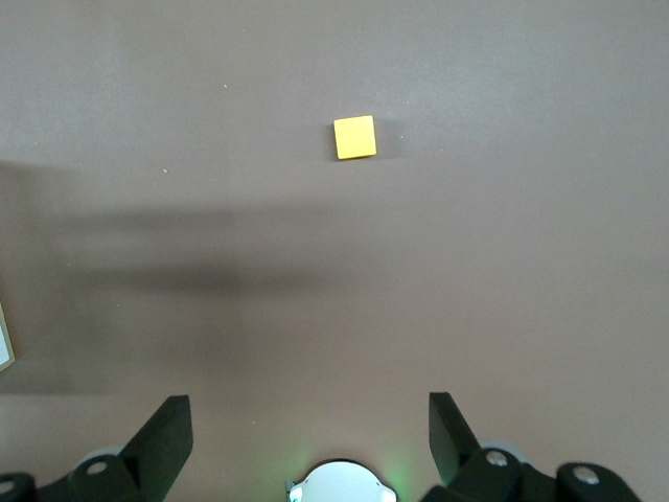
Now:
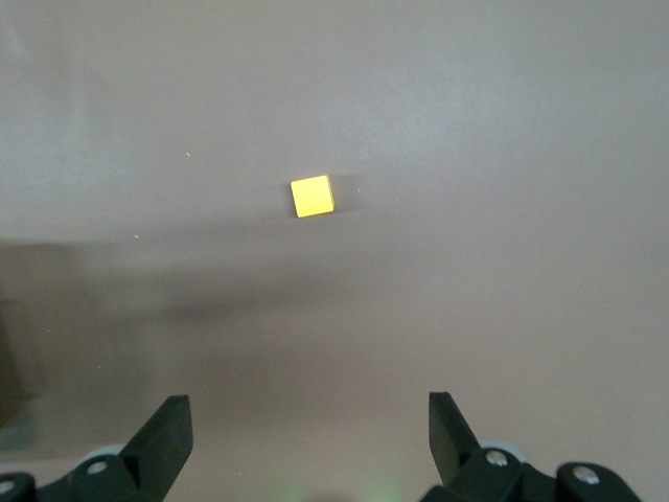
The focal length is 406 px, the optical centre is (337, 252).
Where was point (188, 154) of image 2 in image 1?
[226, 85]
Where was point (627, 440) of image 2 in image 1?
[649, 415]
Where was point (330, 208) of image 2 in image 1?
[373, 151]
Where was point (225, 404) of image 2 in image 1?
[244, 351]
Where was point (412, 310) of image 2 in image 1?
[445, 266]
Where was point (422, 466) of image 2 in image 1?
hidden
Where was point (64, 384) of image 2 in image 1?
[82, 319]
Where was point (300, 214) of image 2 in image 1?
[340, 156]
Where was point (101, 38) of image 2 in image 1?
out of view
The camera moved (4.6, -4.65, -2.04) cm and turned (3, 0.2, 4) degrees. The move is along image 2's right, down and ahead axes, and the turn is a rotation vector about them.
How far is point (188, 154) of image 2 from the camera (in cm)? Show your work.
In image 1: (226, 85)
Lens distortion: small
Corrected for the turn = (226, 85) rotated by (-3, -0.2, -4) degrees = (216, 117)
Parallax in y = 117 − 154 = -37 px
Pixels from centre = 117 − 252 = -135 px
Depth = (focal length × move down − pixels from centre × move ahead) / parallax = (406 × (-4.65) − (-135) × (-2.04)) / (-37) = (-1887.9 − 275.4) / (-37) = -2163.3 / (-37) = 58.5 cm
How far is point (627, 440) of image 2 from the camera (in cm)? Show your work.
In image 1: (649, 415)
Lens distortion: small
Corrected for the turn = (649, 415) rotated by (-3, -0.2, -4) degrees = (665, 417)
Parallax in x = 665 − 627 = 38 px
Pixels from centre = 665 − 337 = 328 px
Depth = (focal length × move right − pixels from centre × move ahead) / parallax = (406 × 4.6 − 328 × (-2.04)) / 38 = (1867.6 − (-669.12)) / 38 = 2536.72 / 38 = 66.8 cm
